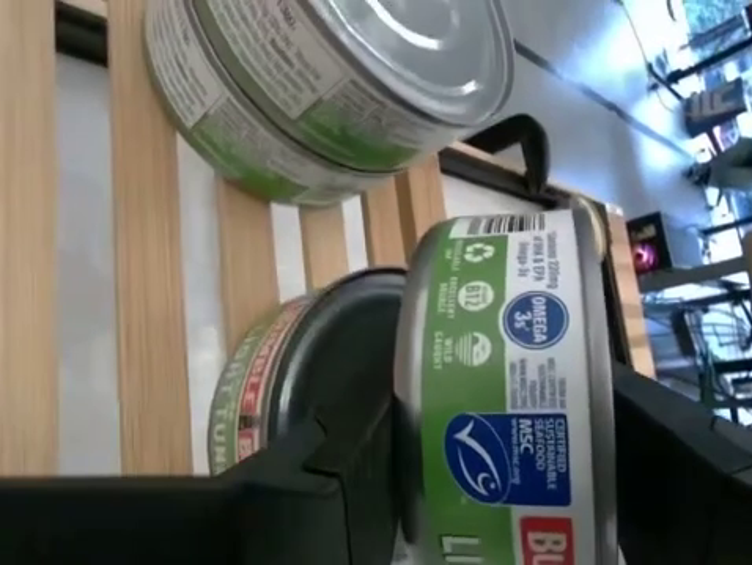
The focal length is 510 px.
The gripper is lined up with the can seen at (375,76) once it moves 0.02 meters to the left and 0.06 meters up.
In the tool frame, the tin seen at (254,155) is offset from the fingertips by 0.06 meters to the left, 0.04 meters up and 0.04 meters forward.
The can seen at (375,76) lies ahead of the gripper tips, along the gripper axis, by 0.02 meters.
